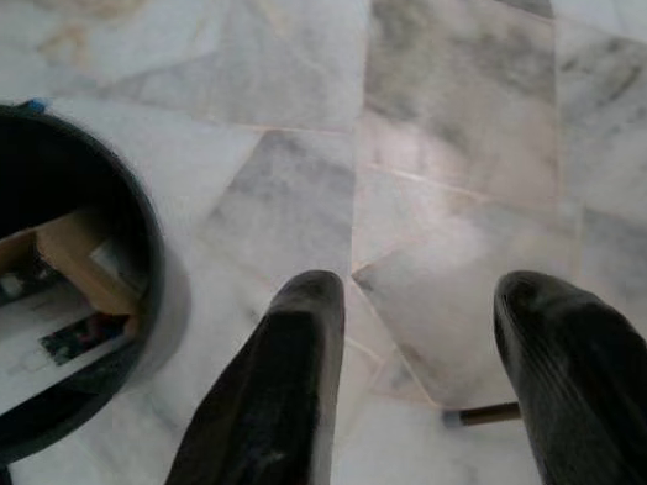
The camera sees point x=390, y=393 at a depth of 681 millimeters.
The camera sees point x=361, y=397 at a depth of 678 millimeters.
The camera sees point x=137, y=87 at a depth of 742 millimeters.
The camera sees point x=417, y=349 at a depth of 694 millimeters.
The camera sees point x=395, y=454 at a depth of 668 millimeters.
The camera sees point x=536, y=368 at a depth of 76 millimeters.
